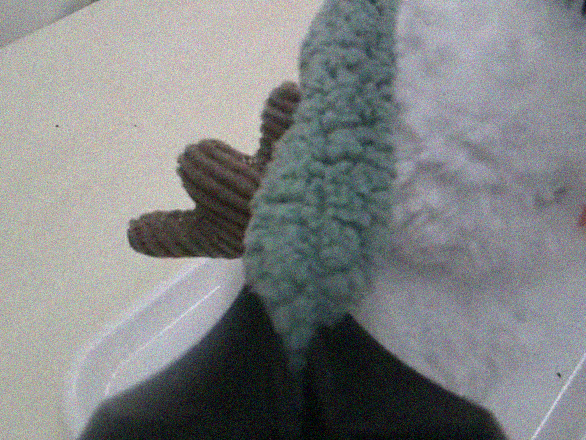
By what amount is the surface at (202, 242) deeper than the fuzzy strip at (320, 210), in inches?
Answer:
1.7 in.
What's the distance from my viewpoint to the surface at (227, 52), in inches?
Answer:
14.9 in.
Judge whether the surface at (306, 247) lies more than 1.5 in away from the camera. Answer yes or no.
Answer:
Yes.
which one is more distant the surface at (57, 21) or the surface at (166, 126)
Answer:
The surface at (57, 21).
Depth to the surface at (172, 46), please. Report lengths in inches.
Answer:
15.0 in.
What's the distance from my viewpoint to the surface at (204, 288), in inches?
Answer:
9.8 in.
